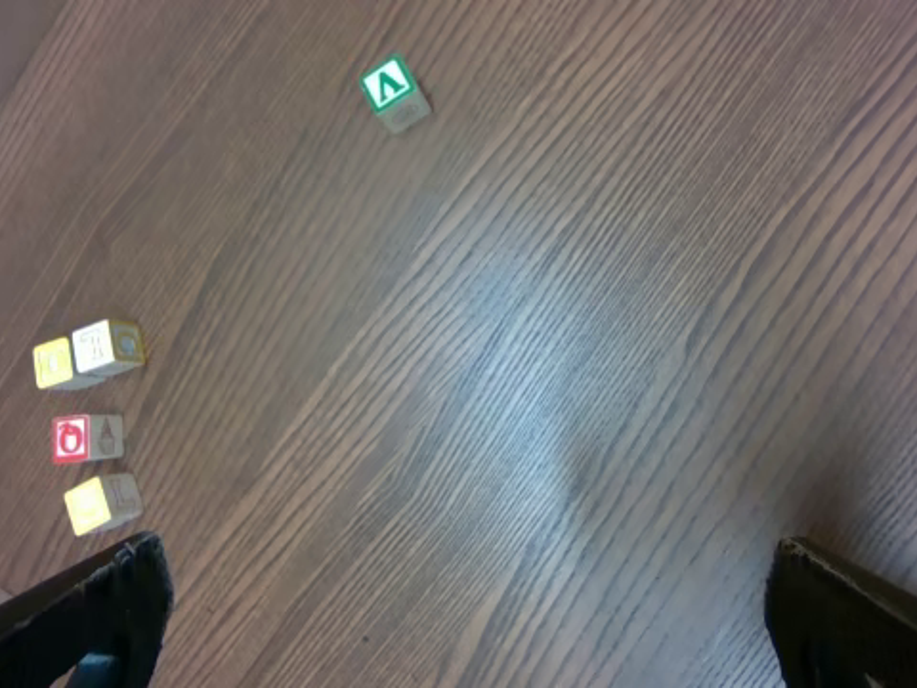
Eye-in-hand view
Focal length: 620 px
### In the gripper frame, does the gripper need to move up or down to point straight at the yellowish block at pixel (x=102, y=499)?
Shift down.

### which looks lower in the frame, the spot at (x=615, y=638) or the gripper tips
The spot at (x=615, y=638) is lower in the frame.

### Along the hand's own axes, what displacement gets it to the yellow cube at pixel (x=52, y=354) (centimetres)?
The gripper should go 28.4 centimetres to the left, 11.2 centimetres down and 30.5 centimetres forward.

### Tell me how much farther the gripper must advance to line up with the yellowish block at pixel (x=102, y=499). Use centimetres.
Roughly 24.6 centimetres ahead of the tips.

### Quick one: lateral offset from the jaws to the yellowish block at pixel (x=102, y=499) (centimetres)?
23.6 centimetres to the left, approximately.

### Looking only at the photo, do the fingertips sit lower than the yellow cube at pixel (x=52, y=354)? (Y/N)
Y.

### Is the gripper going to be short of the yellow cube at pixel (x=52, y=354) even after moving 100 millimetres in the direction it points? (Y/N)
Y

